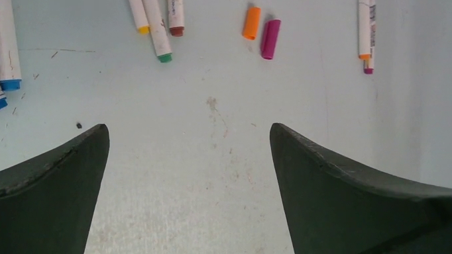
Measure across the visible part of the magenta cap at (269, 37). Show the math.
True size ≈ 4.2 cm
Edges: (265, 59), (274, 19)
Size in pixels = sqrt((274 - 265)^2 + (59 - 19)^2) = 41 px
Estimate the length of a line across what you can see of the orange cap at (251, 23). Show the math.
True size ≈ 3.3 cm
Edges: (248, 39), (256, 7)
Size in pixels = sqrt((256 - 248)^2 + (39 - 7)^2) = 33 px
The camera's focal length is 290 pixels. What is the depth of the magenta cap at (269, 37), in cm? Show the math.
Distance from the camera = focal length * true size / size in pixels = 290 * 4.2 / 41 = 29.7 cm
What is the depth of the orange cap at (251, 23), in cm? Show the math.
Distance from the camera = focal length * true size / size in pixels = 290 * 3.3 / 33 = 29.0 cm
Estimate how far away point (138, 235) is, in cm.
23.4
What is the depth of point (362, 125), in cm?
38.8
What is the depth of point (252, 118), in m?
0.29
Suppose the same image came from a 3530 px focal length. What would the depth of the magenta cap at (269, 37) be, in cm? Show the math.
Distance from the camera = focal length * true size / size in pixels = 3530 * 4.2 / 41 = 361.6 cm
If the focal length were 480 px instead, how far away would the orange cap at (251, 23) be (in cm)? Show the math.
Distance from the camera = focal length * true size / size in pixels = 480 * 3.3 / 33 = 48.0 cm
